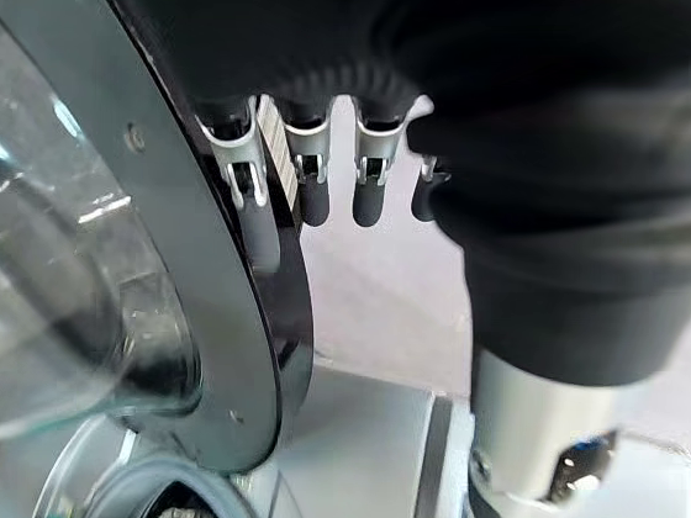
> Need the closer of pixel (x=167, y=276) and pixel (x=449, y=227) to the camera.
pixel (x=449, y=227)
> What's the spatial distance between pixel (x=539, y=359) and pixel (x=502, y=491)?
0.048 m
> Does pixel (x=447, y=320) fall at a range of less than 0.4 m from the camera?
no
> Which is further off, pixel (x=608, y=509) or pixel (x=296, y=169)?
pixel (x=608, y=509)
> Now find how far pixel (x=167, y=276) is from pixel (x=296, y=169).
0.076 m
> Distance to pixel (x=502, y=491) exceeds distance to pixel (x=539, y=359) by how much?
0.025 m
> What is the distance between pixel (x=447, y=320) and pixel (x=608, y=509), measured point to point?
0.566 m
